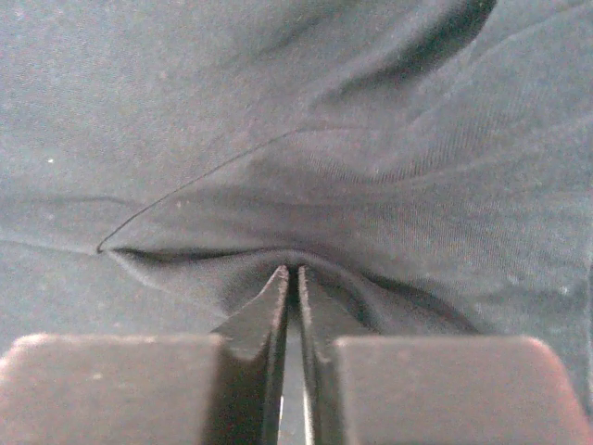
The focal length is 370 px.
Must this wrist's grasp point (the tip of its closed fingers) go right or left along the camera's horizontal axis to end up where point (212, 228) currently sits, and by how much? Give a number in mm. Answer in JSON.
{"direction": "left", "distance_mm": 34}

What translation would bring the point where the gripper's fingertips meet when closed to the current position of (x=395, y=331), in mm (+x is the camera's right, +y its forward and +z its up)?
(42, 2, -24)

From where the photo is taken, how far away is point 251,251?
156 millimetres

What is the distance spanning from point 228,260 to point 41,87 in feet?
0.335

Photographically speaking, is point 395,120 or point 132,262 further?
point 132,262

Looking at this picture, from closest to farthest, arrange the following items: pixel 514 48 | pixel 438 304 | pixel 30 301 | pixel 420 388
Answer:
pixel 420 388 < pixel 514 48 < pixel 438 304 < pixel 30 301

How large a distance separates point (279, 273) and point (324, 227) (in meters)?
0.027

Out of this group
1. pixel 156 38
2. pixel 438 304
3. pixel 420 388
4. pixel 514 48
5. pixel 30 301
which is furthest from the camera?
pixel 30 301

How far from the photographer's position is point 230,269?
157mm

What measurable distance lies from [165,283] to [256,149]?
77 millimetres

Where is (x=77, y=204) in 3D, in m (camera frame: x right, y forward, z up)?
(-0.098, 0.161, 0.010)

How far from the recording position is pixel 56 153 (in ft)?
0.504

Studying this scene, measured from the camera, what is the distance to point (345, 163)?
0.416 ft

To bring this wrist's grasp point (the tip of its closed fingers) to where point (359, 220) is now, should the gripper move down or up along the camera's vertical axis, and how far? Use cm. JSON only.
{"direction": "up", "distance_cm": 2.2}

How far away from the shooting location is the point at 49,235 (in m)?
0.169

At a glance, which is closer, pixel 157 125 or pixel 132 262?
pixel 157 125

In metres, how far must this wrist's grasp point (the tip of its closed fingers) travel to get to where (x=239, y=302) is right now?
0.031

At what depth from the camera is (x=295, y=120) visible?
0.423ft

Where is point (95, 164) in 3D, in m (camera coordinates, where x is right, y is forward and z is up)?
(-0.084, 0.152, 0.026)

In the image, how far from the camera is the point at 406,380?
0.105 feet

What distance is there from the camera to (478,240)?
137 millimetres

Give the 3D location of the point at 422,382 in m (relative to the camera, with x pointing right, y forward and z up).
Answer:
(0.011, 0.032, -0.014)

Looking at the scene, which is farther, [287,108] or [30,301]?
[30,301]

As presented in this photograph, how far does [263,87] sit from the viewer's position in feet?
0.421

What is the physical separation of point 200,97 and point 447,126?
0.285 feet

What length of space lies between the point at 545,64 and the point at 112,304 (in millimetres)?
202

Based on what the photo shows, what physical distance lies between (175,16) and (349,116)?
2.76 inches
